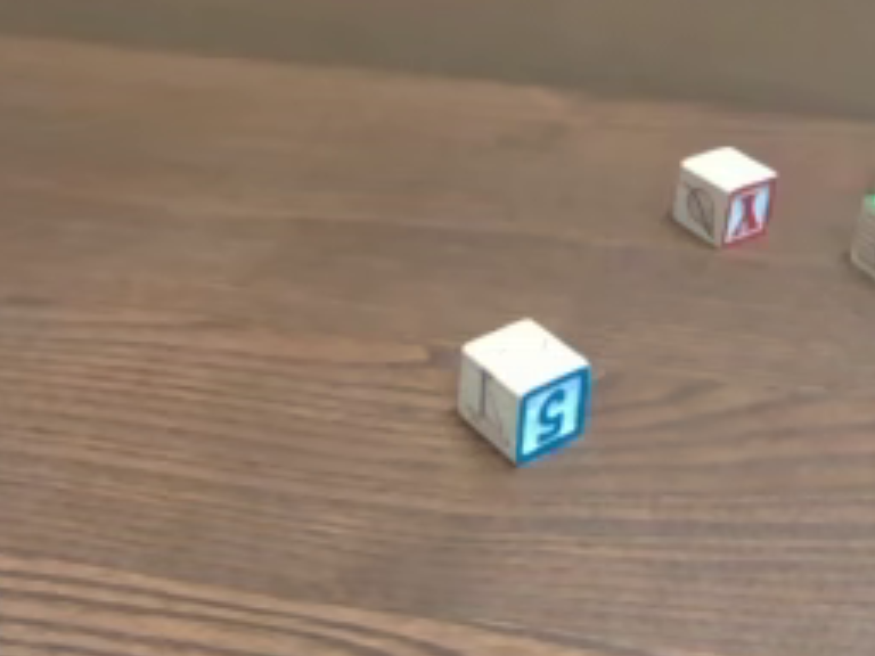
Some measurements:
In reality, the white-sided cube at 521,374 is 4.7 cm wide.
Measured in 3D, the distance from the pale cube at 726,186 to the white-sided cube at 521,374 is 16.1 cm.
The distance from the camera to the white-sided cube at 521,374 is 34.8 cm.
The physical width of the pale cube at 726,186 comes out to 4.1 cm.
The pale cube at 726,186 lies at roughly 46.7 cm from the camera.
